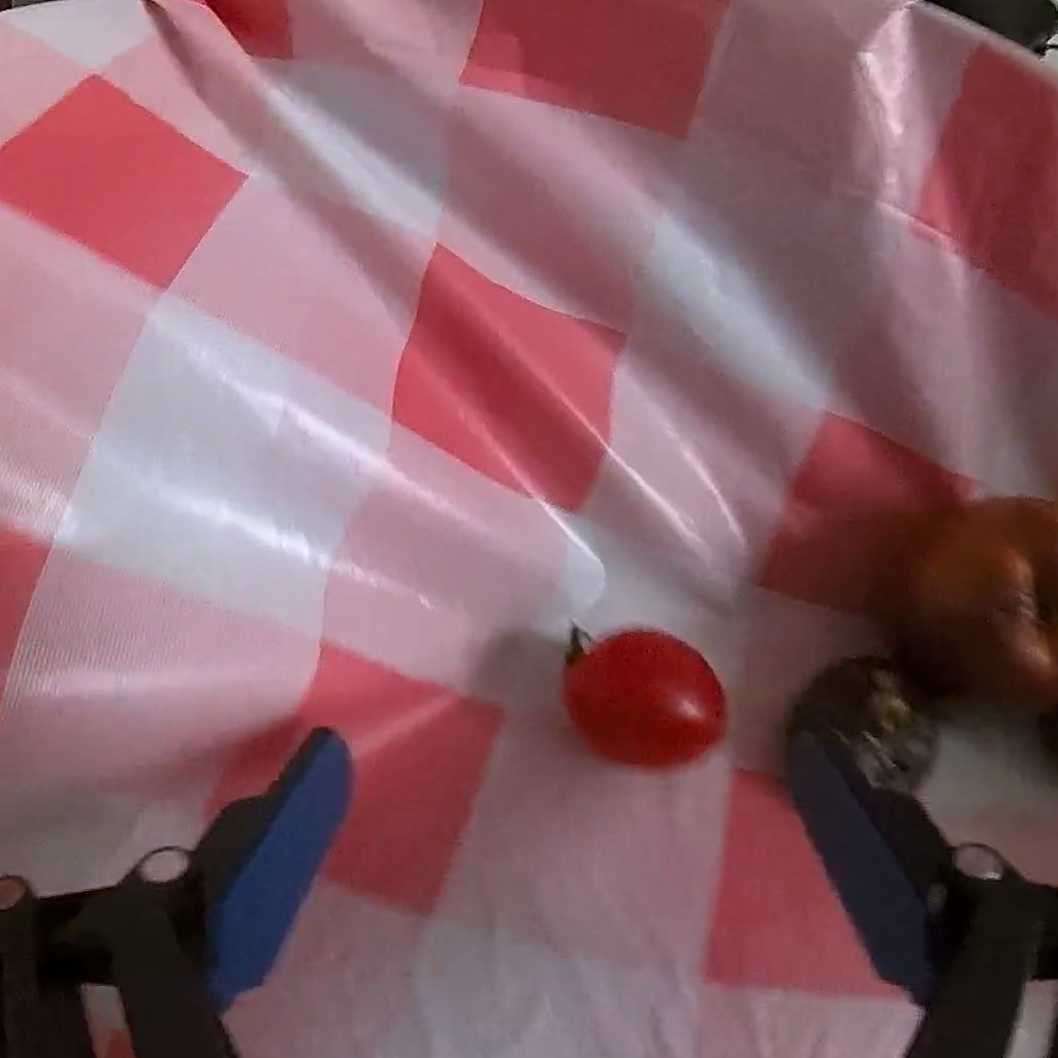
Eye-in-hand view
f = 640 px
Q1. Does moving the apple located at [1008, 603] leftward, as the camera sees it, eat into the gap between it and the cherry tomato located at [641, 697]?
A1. yes

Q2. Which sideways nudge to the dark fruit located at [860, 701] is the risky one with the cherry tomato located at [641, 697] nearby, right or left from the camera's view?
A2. left

